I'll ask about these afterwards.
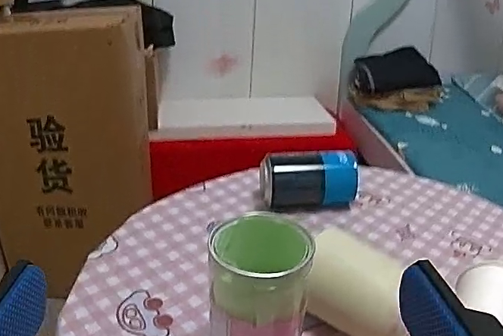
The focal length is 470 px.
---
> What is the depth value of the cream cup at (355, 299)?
35.2 centimeters
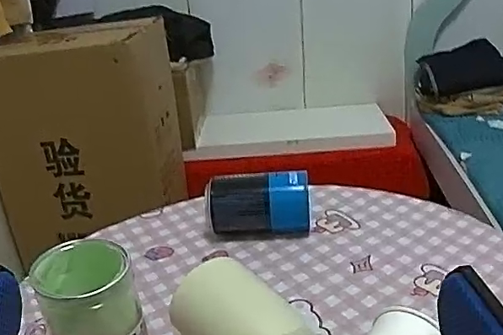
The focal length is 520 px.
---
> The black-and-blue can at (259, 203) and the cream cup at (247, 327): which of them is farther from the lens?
the black-and-blue can
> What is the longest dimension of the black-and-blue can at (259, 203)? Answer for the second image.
11.1 centimeters
